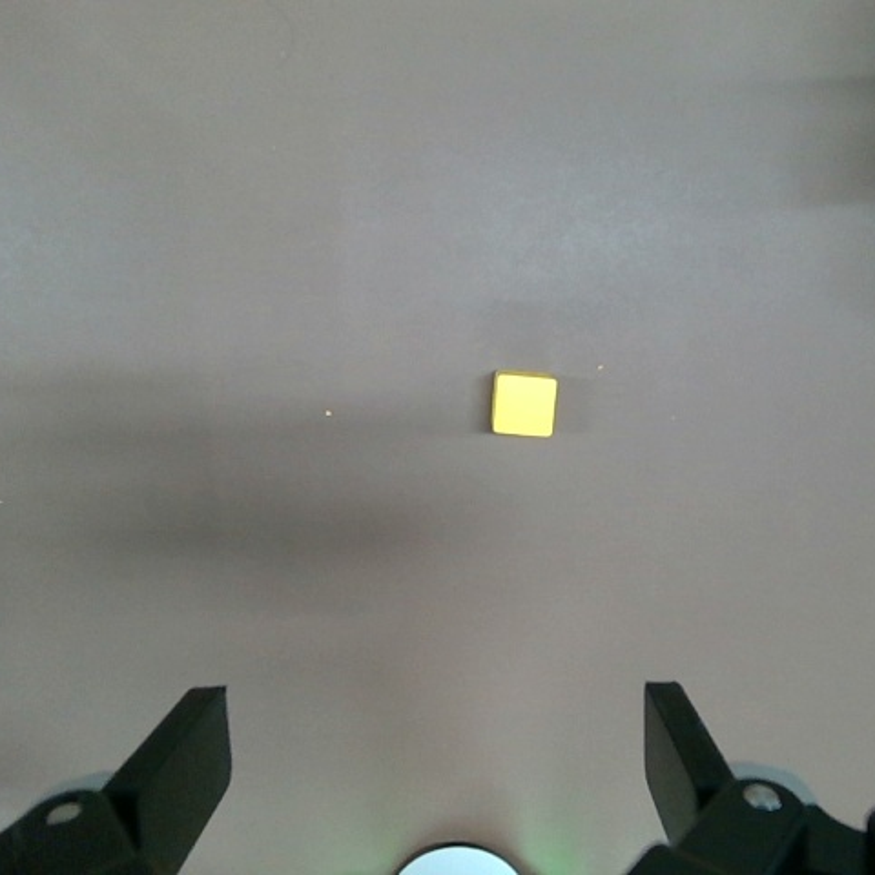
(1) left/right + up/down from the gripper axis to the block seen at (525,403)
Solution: right 0.050 m, then up 0.040 m
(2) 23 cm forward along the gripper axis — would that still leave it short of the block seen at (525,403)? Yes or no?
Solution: yes
